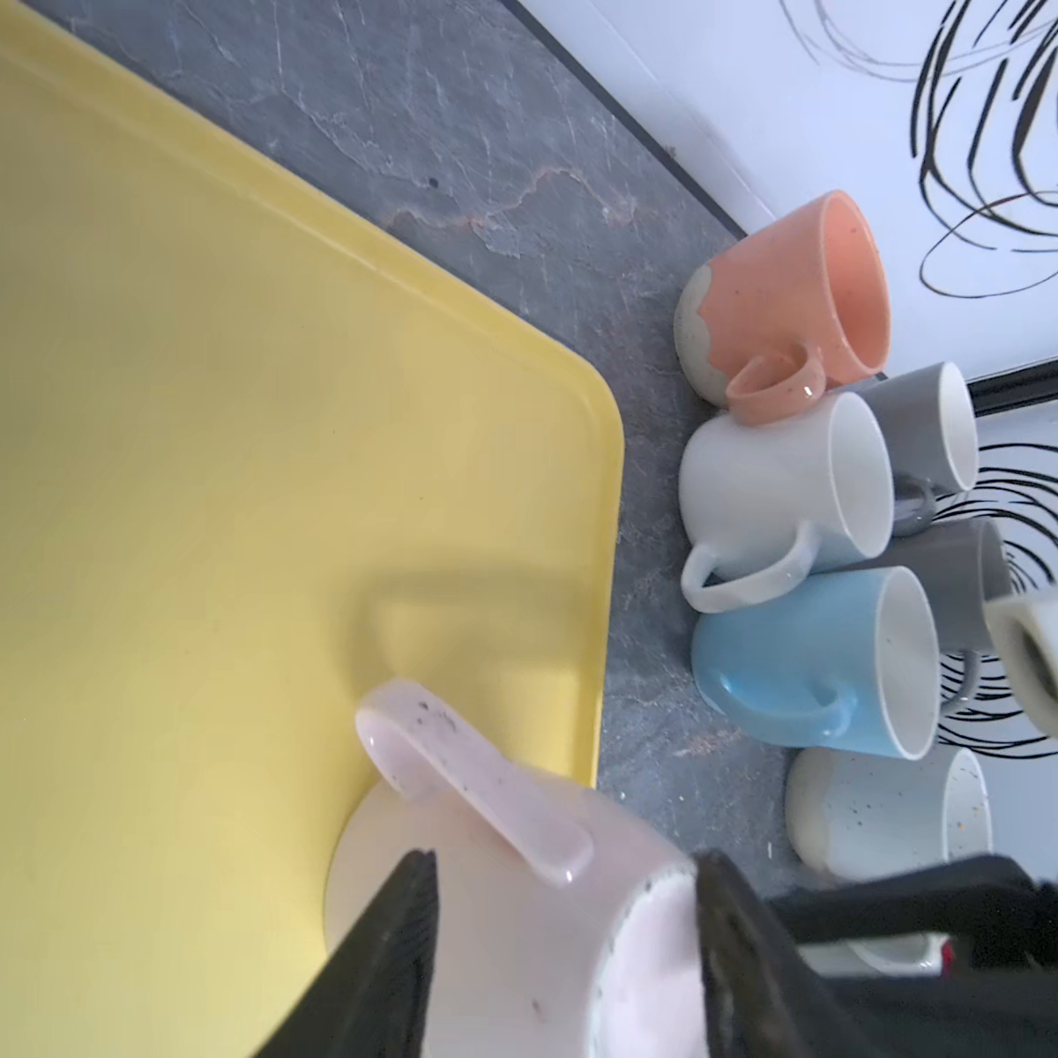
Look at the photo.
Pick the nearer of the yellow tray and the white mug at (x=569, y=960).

The white mug

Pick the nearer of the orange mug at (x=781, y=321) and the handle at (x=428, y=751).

The handle

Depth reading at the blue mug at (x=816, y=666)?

Around 0.264 m

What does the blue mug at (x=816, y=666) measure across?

Around 0.076 m

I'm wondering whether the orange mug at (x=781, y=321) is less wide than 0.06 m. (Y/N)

N

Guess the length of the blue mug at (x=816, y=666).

Around 0.122 m

